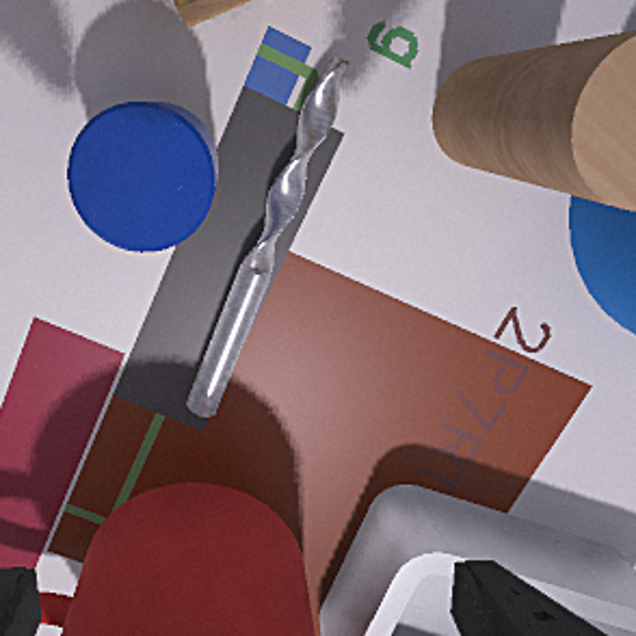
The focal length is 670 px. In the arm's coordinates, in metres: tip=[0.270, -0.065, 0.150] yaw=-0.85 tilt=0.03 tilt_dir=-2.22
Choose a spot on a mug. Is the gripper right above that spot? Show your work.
Mug: pixel (184, 634)
Going straight down, the gripper lands at: (238, 332)
Gap right in the picture: about -0.015 m
Gap up in the picture: about -0.059 m
Picture right, in the arm's axes = (cos(yaw), sin(yaw)) = (cos(-0.85), sin(-0.85)) = (0.660, -0.751)
Picture up, in the arm's axes = (-sin(yaw), cos(yaw)) = (0.751, 0.660)
Move = gap right * picture right + gap up * picture up = -0.015 * (0.660, -0.751) + (-0.059) * (0.751, 0.660) = (-0.054, -0.028) m
New position = tip + move = (0.270, -0.065) + (-0.054, -0.028) = (0.216, -0.093) m
Distance to move = sqrt((-0.054)^2 + (-0.028)^2) = 0.061 m
Lined up (within 0.02 m)? 0.061 >= 0.02, so no
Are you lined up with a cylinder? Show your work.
Cylinder: pixel (143, 176)
Going straight down, the gripper lands at: (238, 332)
Gap right in the picture: about -0.021 m
Gap up in the picture: about 0.050 m
Picture right, in the arm's axes = (cos(yaw), sin(yaw)) = (cos(-0.85), sin(-0.85)) = (0.660, -0.751)
Picture up, in the arm's axes = (-sin(yaw), cos(yaw)) = (0.751, 0.660)
Move = gap right * picture right + gap up * picture up = -0.021 * (0.660, -0.751) + 0.050 * (0.751, 0.660) = (0.024, 0.049) m
New position = tip + move = (0.270, -0.065) + (0.024, 0.049) = (0.294, -0.016) m
Distance to move = sqrt(0.024^2 + 0.049^2) = 0.055 m
Lined up (within 0.02 m)? 0.055 >= 0.02, so no
